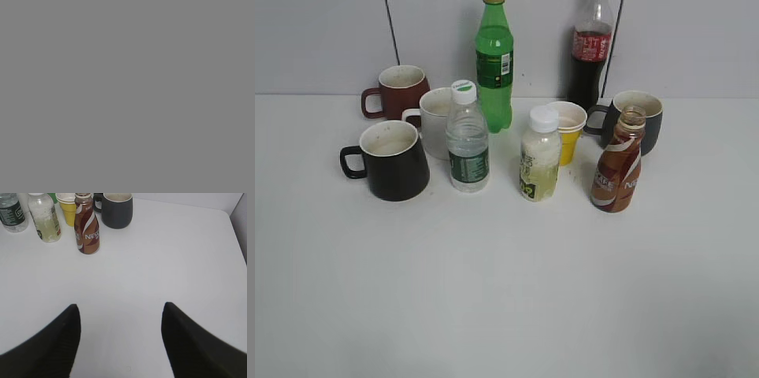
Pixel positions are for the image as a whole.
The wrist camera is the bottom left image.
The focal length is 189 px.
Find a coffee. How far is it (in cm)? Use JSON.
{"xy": [87, 225], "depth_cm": 40.6}
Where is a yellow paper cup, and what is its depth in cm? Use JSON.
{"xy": [68, 206], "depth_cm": 47.9}
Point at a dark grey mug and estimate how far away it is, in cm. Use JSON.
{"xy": [115, 209], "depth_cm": 48.9}
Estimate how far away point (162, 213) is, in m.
0.599
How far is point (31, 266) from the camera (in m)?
0.437
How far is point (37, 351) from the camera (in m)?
0.071
